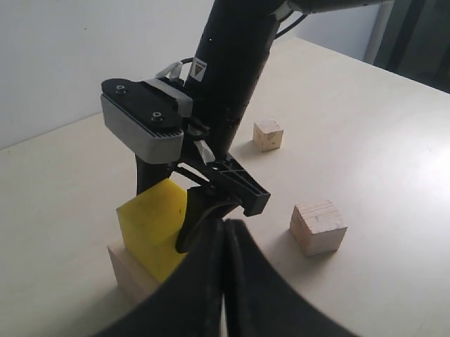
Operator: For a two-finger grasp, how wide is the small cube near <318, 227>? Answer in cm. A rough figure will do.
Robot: That'd be about 7 cm.
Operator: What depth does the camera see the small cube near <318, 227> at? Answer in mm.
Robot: Depth: 429 mm.
